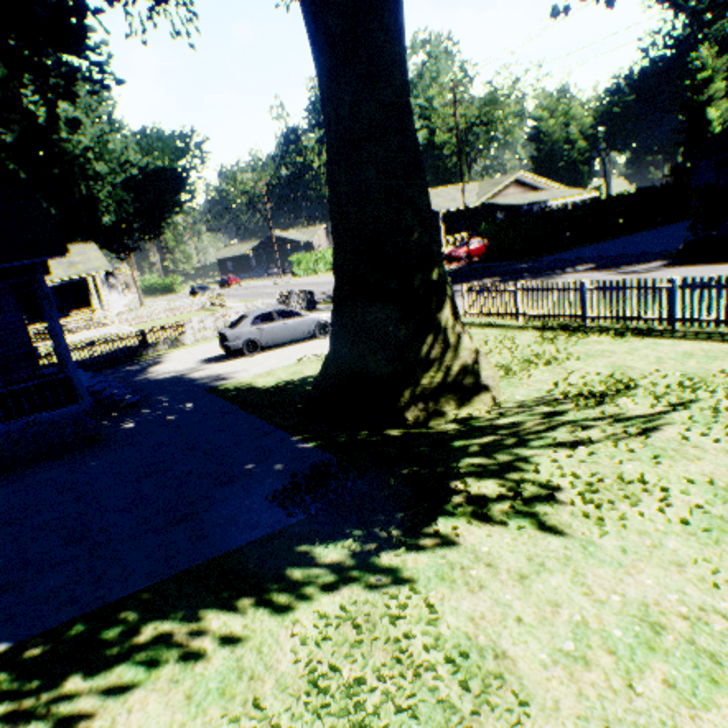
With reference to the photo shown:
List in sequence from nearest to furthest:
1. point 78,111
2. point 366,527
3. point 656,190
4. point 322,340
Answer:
1. point 366,527
2. point 322,340
3. point 78,111
4. point 656,190

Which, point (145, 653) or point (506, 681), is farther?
point (145, 653)

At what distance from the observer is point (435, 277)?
1043 cm

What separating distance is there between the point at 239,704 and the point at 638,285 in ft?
46.7

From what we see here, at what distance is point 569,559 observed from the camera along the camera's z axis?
5623 millimetres

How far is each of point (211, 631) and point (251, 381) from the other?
11597 millimetres

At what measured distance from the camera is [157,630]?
536 cm

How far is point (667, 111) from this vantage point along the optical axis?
286 feet

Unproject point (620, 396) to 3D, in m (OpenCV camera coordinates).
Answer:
(4.69, 0.67, 10.05)

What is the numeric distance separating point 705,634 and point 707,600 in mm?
476

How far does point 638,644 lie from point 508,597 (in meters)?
1.14

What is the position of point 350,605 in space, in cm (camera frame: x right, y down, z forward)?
(-16, 259, 535)

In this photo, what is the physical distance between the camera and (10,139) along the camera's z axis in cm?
3375

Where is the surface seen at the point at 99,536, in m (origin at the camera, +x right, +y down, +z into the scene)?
(-4.14, 2.71, 7.72)

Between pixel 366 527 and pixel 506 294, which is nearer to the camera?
pixel 366 527

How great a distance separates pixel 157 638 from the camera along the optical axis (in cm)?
523

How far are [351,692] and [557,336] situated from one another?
1303 cm

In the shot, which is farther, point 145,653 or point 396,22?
point 396,22

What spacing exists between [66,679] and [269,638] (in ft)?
6.83

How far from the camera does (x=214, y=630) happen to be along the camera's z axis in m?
5.24

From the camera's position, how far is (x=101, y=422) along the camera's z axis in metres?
14.5

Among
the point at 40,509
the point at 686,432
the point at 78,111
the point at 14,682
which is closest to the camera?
the point at 14,682

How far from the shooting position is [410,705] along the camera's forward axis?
13.1 feet
